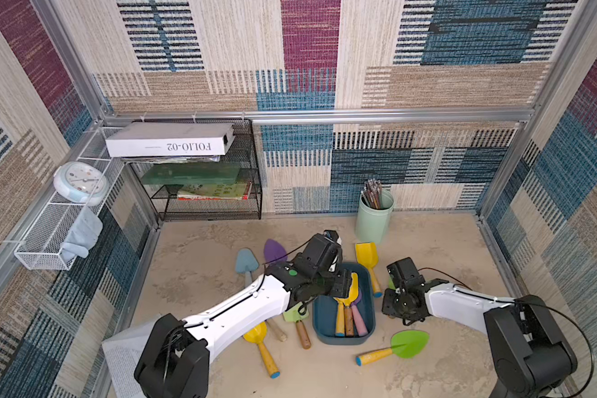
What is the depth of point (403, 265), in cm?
79.5
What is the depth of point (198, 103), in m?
0.937
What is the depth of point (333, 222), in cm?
121.4
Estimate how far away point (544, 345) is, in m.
0.506
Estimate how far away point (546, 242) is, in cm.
95.9
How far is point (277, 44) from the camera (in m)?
0.820
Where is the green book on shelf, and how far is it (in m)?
(157, 174), 1.011 m
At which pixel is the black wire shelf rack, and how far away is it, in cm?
(227, 187), 104.3 cm
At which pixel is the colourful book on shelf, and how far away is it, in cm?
(230, 191), 102.5 cm
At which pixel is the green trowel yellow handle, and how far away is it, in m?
(406, 344), 0.924 m
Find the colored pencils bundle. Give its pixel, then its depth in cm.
(372, 191), 105.4 cm
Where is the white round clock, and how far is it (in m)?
(80, 182), 0.763 m
